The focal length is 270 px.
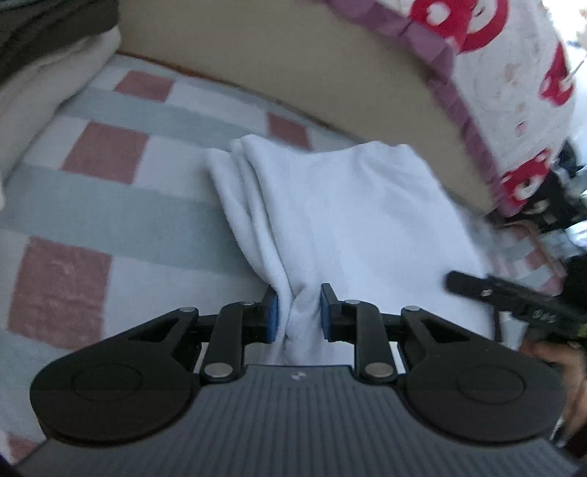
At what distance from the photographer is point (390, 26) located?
0.976ft

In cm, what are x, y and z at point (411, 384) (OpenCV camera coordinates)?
(2.6, 3.4, 5.3)

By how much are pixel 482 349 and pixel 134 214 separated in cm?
20.5

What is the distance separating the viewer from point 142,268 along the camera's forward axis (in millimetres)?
154

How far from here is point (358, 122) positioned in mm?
475

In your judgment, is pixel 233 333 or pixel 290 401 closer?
pixel 290 401

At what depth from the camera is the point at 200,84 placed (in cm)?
31.5

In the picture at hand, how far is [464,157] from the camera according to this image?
0.571 metres

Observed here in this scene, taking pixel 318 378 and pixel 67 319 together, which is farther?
pixel 67 319

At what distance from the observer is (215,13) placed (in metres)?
0.276

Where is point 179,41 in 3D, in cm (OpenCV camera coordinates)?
(-16.9, -28.2, 29.7)

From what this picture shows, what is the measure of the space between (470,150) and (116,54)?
0.732 metres

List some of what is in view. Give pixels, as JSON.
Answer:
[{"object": "white garment", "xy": [349, 228]}]

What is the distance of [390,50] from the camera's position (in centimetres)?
35.6

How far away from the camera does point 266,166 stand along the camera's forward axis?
0.617 ft

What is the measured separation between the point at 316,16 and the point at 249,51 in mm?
112

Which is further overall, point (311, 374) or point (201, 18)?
point (201, 18)

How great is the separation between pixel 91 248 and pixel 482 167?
78.2cm
